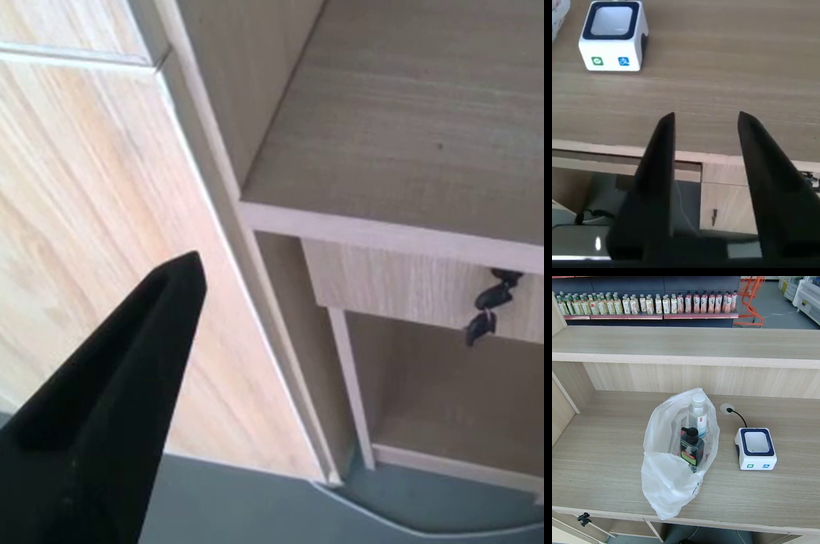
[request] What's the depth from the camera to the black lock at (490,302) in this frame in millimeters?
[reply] 369
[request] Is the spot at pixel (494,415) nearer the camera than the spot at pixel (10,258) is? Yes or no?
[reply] no
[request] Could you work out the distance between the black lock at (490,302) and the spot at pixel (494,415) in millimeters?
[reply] 518
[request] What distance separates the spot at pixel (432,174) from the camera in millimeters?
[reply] 365
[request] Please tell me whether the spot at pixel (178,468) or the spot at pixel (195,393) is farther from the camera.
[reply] spot at pixel (178,468)
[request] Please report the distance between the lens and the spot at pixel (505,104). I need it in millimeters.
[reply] 390
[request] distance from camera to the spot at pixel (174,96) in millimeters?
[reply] 308
